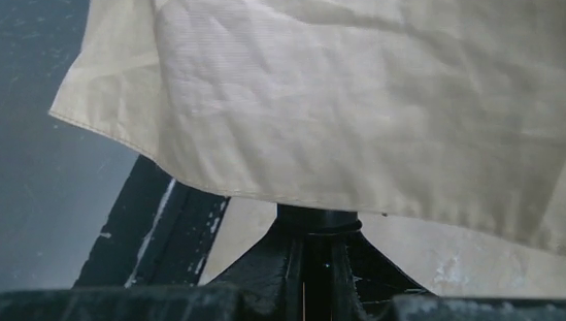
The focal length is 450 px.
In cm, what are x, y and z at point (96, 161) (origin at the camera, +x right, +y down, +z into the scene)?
(-20.5, 0.1, 51.5)

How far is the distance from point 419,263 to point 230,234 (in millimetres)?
216

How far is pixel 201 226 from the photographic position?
500 millimetres

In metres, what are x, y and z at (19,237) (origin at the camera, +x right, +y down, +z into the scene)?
(-0.267, 0.078, 0.478)

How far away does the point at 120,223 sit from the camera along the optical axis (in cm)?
49.0

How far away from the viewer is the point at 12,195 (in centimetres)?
49.4

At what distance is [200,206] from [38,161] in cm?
18.1

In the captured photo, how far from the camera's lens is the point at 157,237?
48.9cm

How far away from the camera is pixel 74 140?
20.58 inches

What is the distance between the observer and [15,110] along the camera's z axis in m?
0.53

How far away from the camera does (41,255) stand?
1.551ft

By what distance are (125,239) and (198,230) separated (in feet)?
0.24

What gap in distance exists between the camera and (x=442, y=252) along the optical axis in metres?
0.51

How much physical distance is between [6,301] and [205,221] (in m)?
0.47

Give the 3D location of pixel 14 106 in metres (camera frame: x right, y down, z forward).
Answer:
(-0.303, -0.061, 0.533)

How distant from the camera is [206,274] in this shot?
48.4 cm
